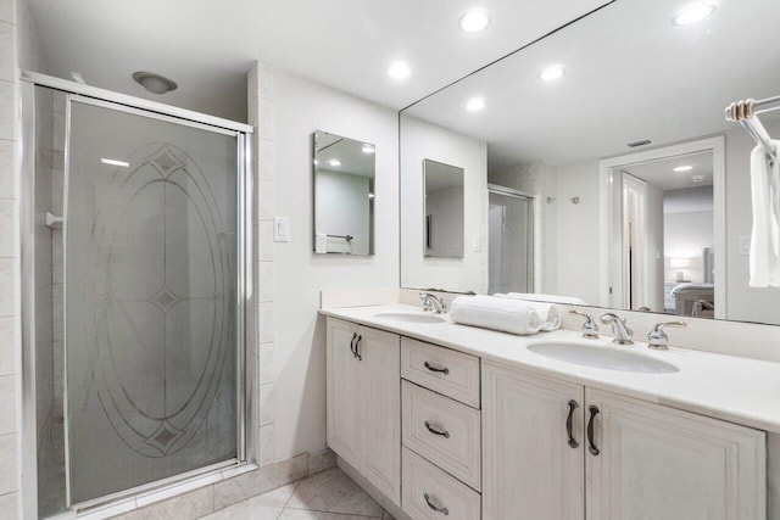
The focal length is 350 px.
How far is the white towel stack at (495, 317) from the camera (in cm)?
140.9
